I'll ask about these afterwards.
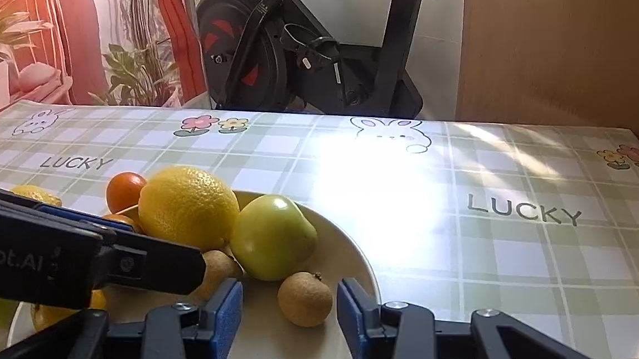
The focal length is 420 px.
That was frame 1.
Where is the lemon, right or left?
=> left
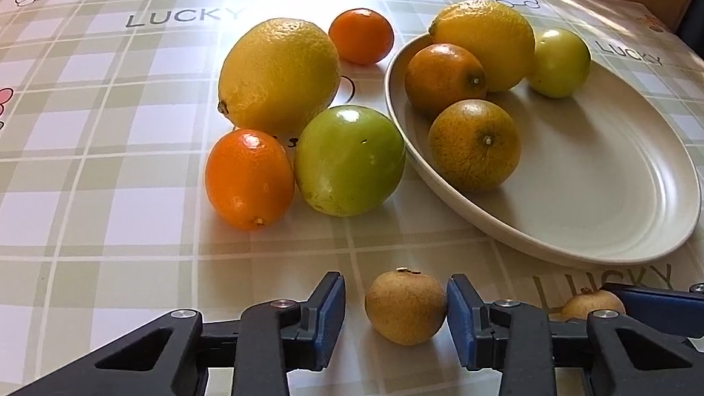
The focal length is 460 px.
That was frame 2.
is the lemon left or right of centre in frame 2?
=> right
